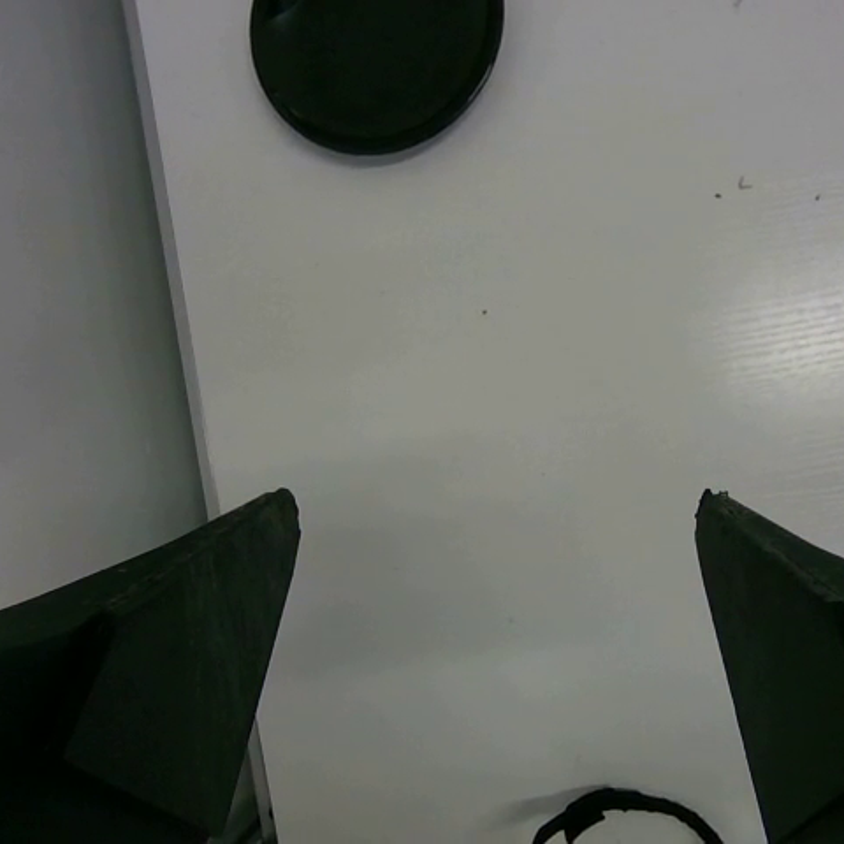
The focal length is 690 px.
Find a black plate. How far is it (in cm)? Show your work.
Position in the image: (368, 78)
Endpoints: (259, 77), (486, 77)
Apparent size = 486 − 259 = 227 px
Physical size ≈ 13.5 cm
Distance = focal length × physical size ÷ apparent size = 690 × 13.5 ÷ 227 = 41.0 cm
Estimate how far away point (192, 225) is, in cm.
42.5
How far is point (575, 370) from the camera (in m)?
0.390
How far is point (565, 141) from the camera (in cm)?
38.9
